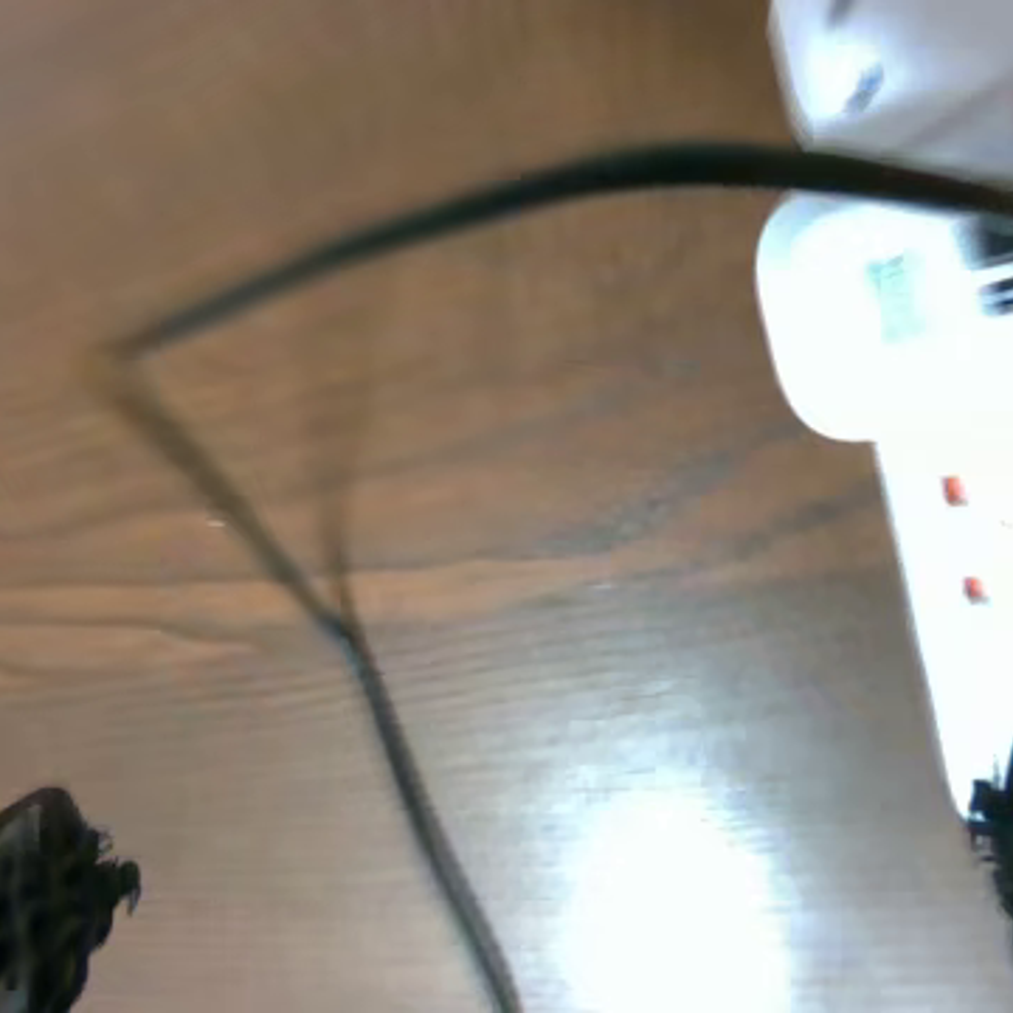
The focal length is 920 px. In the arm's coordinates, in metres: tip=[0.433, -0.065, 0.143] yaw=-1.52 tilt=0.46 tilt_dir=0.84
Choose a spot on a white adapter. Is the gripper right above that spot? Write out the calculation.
White adapter: at (991, 347)
Spot straight below the gripper: (712, 568)
Error right in the image ≈ 0.057 m
Error up in the image ≈ 0.054 m
Image right, in the arm's axes = (cos(yaw), sin(yaw)) = (cos(-1.52), sin(-1.52)) = (0.051, -0.999)
Image up, in the arm's axes = (-sin(yaw), cos(yaw)) = (0.999, 0.051)
Move = error right × image right + error up × image up = 0.057 × (0.051, -0.999) + 0.054 × (0.999, 0.051) = (0.057, -0.054) m
Goal = tip + move = (0.433, -0.065) + (0.057, -0.054) = (0.490, -0.119) m
Distance to move = √(0.057² + (-0.054)²) = 0.079 m
Lined up (within 0.02 m)? 0.079 ≥ 0.02, so no
